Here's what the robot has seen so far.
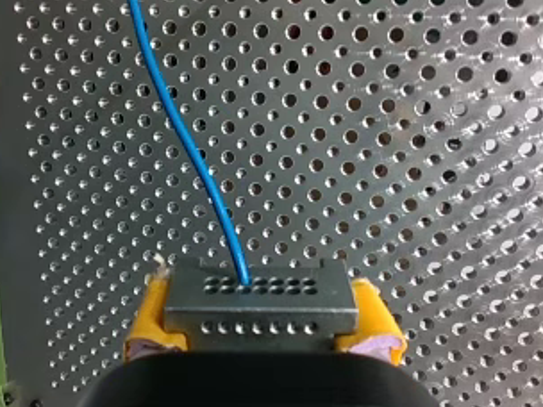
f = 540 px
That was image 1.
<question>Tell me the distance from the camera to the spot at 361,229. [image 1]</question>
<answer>Approximately 34.1 cm.</answer>
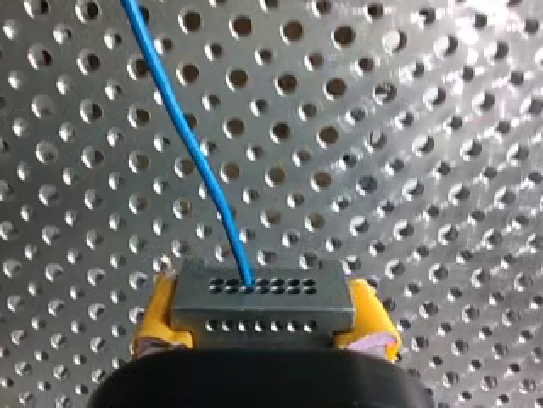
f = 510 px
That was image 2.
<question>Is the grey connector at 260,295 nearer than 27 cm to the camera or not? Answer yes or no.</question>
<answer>yes</answer>
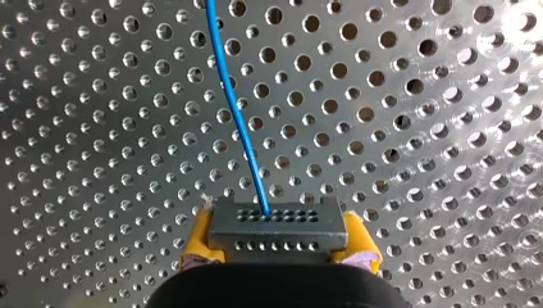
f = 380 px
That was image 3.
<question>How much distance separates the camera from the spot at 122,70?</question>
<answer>Its depth is about 22.3 cm.</answer>
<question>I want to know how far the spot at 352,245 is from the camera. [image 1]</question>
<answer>34.8 cm or so.</answer>
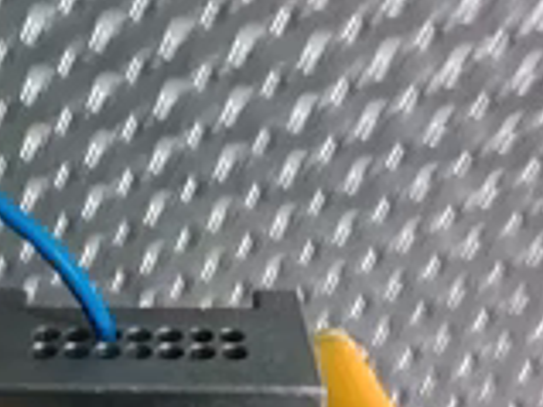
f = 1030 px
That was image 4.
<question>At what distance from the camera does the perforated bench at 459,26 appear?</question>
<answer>28.3 cm or so.</answer>
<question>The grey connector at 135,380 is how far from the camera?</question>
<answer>About 10.8 cm from the camera.</answer>
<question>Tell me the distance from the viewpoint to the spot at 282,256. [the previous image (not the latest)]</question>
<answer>11.6 cm.</answer>
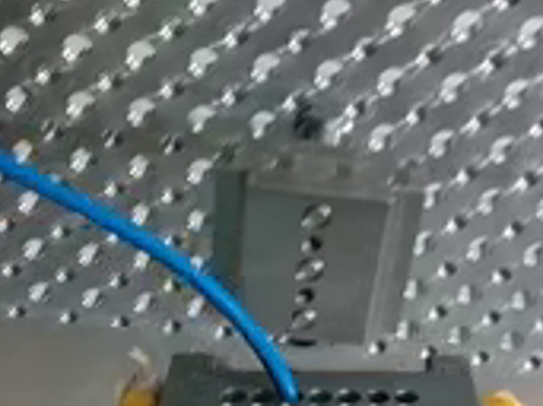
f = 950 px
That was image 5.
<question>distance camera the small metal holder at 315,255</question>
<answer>The small metal holder at 315,255 sits about 20.4 cm away.</answer>
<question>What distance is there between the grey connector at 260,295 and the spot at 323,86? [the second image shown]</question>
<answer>About 12.0 cm.</answer>
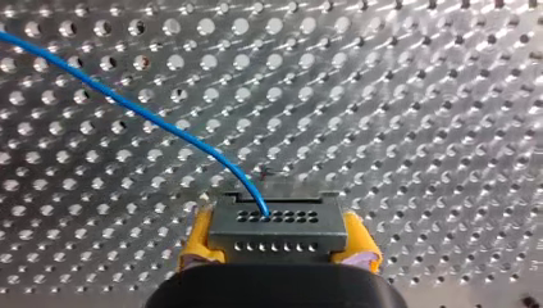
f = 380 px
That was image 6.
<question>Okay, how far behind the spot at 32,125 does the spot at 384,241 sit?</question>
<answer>About 4.3 cm further away.</answer>
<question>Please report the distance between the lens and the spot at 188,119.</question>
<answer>Depth: 24.8 cm.</answer>
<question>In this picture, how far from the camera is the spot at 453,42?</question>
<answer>Roughly 23.4 cm from the viewpoint.</answer>
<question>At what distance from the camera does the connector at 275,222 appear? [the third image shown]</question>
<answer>11.7 cm, roughly.</answer>
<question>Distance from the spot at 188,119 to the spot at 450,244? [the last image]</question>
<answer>Approximately 21.3 cm.</answer>
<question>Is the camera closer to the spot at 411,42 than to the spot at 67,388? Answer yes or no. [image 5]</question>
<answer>yes</answer>
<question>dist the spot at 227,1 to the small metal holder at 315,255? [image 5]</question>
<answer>11.7 cm</answer>
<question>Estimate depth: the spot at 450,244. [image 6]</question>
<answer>The spot at 450,244 sits about 29.3 cm away.</answer>
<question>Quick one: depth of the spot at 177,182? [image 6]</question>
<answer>26.7 cm or so.</answer>
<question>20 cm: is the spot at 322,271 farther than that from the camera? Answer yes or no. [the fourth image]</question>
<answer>yes</answer>
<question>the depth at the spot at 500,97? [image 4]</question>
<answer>The depth is 29.4 cm.</answer>
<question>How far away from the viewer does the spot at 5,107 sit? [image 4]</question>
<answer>Approximately 29.0 cm.</answer>
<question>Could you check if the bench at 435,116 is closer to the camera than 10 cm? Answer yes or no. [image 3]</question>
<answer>no</answer>
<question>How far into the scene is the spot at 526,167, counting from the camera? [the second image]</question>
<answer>Roughly 21.6 cm from the viewpoint.</answer>
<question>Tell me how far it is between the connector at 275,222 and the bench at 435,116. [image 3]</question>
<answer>Straight line: 12.8 cm.</answer>
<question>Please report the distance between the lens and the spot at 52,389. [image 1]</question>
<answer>It's about 43.8 cm away.</answer>
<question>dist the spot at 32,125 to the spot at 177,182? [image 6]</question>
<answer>That's roughly 9.7 cm.</answer>
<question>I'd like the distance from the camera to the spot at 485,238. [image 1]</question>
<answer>I'd say 32.5 cm.</answer>
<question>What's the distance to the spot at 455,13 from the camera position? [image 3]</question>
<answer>It's about 18.1 cm away.</answer>
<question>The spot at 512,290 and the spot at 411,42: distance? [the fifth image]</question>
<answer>I get 10.1 cm.</answer>
